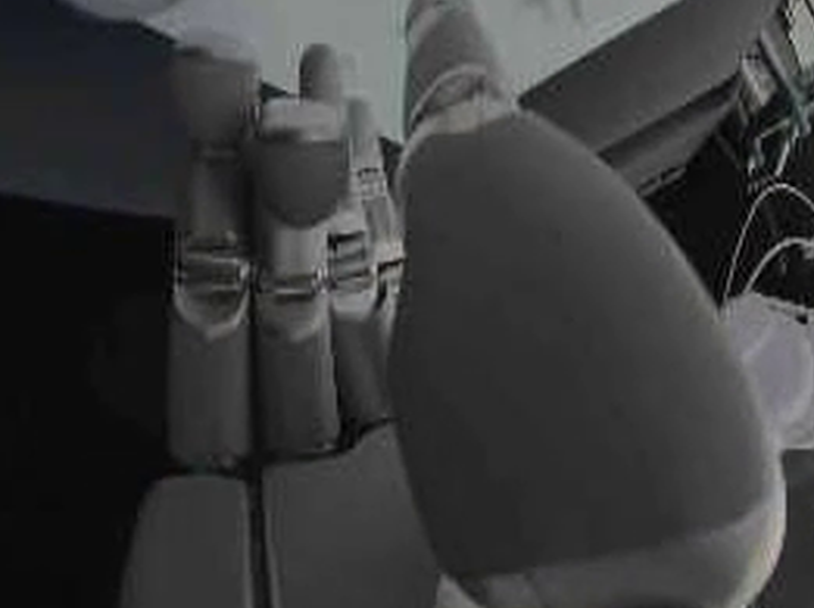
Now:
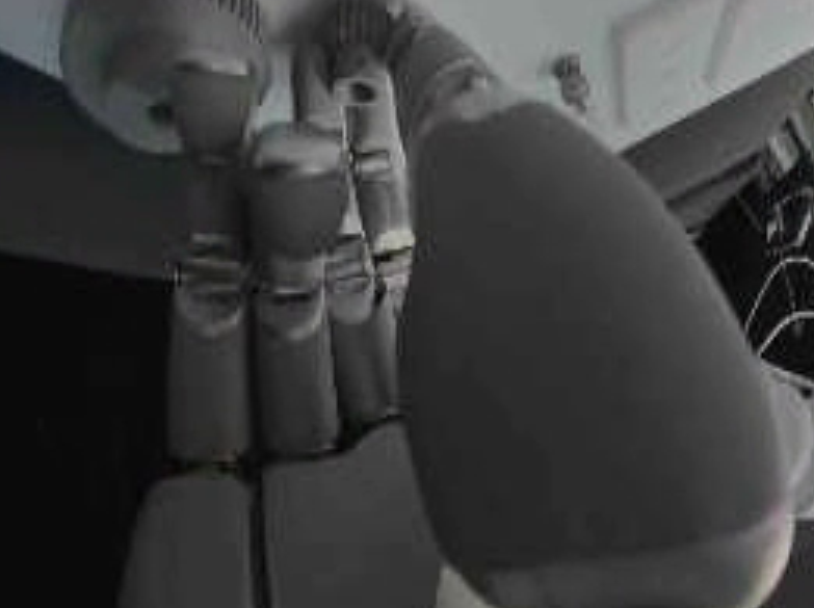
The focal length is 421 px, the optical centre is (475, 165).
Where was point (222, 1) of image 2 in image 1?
out of view
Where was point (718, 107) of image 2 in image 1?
[680, 11]
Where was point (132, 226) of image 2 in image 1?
[100, 147]
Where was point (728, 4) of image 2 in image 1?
out of view
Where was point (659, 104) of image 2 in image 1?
out of view
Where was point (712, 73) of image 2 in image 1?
out of view
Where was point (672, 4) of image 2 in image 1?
out of view
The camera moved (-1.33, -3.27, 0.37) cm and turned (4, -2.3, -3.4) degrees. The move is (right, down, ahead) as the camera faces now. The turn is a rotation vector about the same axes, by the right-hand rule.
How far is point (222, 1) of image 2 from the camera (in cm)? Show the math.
Match in image 1: out of view, so can't triangulate
Depth ≈ 8.7 cm
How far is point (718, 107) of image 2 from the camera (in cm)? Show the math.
Match in image 1: (680, 11)
Lens distortion: too large to triangulate
Depth ≈ 32.9 cm
